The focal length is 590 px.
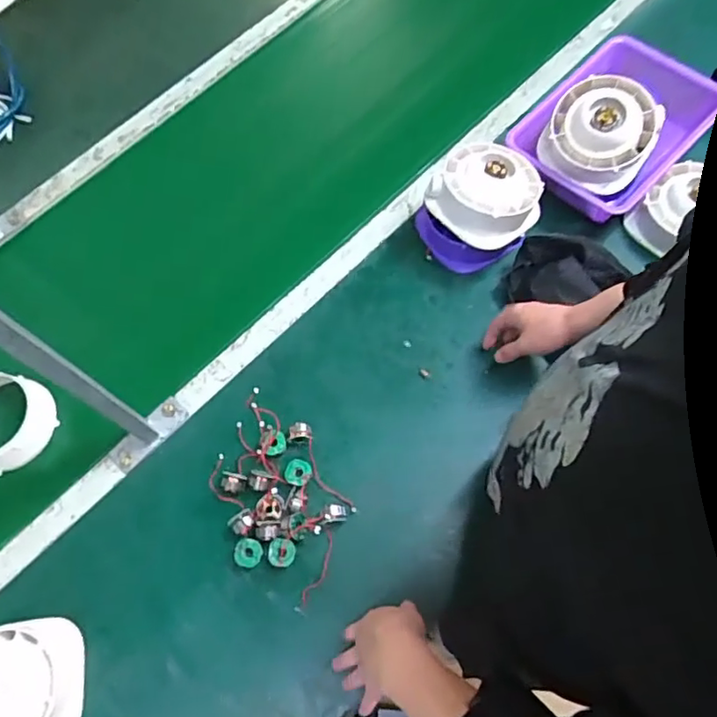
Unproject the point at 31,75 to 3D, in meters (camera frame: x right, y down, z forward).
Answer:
(-0.544, -0.471, 0.982)

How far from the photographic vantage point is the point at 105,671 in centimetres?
67.3

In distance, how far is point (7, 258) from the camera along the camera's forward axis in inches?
36.83

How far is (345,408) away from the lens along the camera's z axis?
0.761m

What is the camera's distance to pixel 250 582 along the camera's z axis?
0.688 m

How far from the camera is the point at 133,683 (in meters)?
0.666

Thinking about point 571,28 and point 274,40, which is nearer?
point 274,40

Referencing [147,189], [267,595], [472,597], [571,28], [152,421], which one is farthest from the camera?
[571,28]

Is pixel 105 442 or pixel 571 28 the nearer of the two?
pixel 105 442

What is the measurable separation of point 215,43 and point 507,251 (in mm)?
693

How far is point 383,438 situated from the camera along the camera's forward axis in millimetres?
748

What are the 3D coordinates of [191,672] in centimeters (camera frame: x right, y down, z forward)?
(-18.9, 35.5, 66.7)

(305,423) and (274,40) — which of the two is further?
(274,40)

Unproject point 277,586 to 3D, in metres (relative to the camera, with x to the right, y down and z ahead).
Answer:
(-0.094, 0.264, 0.685)

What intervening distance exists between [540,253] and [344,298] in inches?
10.58

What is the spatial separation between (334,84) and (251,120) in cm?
15.4

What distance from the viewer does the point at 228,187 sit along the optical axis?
102.8cm

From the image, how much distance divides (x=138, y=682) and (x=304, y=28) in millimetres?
1016

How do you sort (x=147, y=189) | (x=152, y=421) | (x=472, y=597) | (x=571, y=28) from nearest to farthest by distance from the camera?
(x=472, y=597)
(x=152, y=421)
(x=147, y=189)
(x=571, y=28)

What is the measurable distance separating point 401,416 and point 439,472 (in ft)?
0.277

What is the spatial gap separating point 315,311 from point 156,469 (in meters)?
0.294

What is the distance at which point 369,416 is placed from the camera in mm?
758

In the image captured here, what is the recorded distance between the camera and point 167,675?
0.668 m
